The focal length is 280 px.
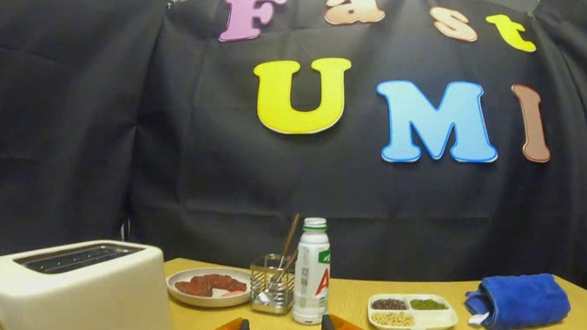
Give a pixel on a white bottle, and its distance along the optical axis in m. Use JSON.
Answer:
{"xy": [313, 270], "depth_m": 0.415}

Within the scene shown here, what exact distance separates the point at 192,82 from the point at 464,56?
0.952 metres

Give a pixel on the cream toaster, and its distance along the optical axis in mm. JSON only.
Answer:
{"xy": [77, 309], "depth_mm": 146}

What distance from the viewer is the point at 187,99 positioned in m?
0.957

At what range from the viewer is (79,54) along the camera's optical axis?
2.274 feet

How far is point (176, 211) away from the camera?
0.872 metres

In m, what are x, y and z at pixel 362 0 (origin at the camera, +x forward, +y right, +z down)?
(0.906, 0.265, -0.750)

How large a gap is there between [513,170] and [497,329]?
55.0 centimetres

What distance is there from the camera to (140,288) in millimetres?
235

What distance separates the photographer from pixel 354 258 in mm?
710

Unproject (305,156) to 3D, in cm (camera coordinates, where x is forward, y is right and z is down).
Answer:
(81.8, 3.4, -2.8)

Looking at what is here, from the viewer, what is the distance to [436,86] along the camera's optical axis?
76.3 centimetres

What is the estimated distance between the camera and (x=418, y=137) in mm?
745

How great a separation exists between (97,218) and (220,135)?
534 mm

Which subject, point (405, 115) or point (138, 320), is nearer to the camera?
point (138, 320)

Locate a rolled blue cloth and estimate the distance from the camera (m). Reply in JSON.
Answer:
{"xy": [518, 301], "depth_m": 0.305}

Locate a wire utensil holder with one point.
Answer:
(273, 285)

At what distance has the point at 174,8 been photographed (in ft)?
3.646

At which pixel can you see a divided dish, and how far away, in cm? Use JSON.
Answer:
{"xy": [412, 312], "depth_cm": 39.3}

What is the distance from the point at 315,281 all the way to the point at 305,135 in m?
0.521

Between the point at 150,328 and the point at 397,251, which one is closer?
the point at 150,328
